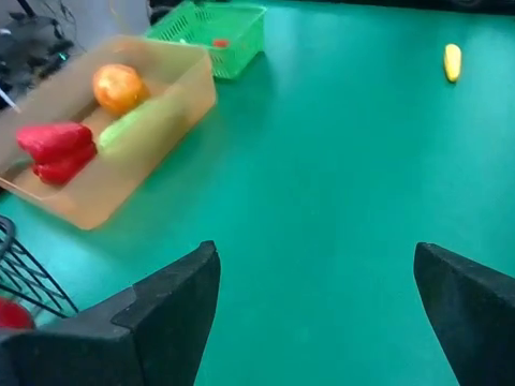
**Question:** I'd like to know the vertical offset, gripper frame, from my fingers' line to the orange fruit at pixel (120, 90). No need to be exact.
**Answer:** 33 mm up

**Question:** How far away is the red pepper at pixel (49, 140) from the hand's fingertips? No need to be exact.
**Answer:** 378 mm

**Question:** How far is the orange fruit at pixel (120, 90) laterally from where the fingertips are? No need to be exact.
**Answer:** 218 mm left

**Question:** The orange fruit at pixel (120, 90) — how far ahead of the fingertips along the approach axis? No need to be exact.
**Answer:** 350 mm

